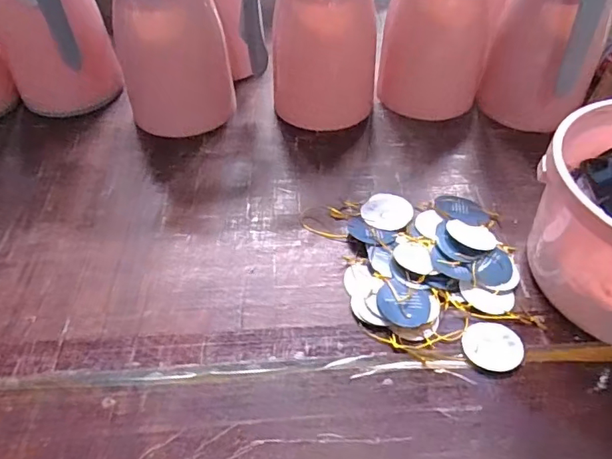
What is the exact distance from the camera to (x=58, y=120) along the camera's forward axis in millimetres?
718

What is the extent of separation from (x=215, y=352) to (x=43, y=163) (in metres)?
0.371

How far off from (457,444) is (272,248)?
0.258 meters

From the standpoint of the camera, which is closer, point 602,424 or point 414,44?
point 602,424

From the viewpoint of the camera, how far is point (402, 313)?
466 mm

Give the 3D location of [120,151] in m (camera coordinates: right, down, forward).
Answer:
(-0.240, -0.102, 0.662)

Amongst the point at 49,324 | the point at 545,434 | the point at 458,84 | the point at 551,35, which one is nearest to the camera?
the point at 545,434

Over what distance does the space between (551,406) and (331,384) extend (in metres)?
0.182

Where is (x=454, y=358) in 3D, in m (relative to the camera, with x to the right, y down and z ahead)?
(0.130, 0.114, 0.444)

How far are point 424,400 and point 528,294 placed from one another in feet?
0.522

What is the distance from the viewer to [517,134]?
65.8cm

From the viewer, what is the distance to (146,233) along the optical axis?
55.4 centimetres

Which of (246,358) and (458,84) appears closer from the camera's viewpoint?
(246,358)

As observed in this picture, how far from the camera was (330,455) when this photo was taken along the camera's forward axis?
389mm

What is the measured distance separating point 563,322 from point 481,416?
131 mm

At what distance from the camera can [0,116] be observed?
71.4 centimetres

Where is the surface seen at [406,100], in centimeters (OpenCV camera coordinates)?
(13.9, -17.9, 69.9)

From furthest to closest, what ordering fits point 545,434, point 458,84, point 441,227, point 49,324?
point 458,84 > point 441,227 > point 49,324 > point 545,434

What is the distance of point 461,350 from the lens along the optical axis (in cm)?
44.8

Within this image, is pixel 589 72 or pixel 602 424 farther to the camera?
pixel 589 72

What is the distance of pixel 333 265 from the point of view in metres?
0.519

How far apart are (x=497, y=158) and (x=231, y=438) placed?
463 mm

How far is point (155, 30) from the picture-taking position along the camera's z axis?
0.610m
